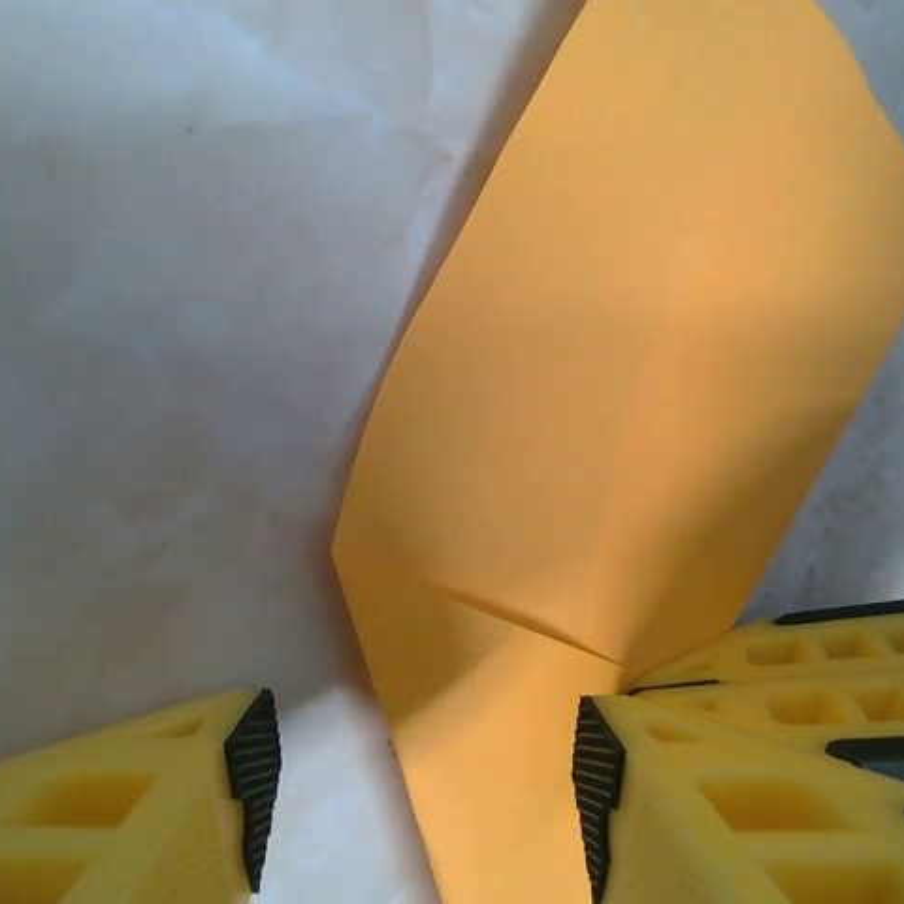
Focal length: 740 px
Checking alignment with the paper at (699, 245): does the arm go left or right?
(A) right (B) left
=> A
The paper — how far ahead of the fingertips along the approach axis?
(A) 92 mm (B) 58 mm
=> B
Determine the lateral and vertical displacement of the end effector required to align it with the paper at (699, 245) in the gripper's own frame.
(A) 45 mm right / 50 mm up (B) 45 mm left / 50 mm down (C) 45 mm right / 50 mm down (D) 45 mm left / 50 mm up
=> A
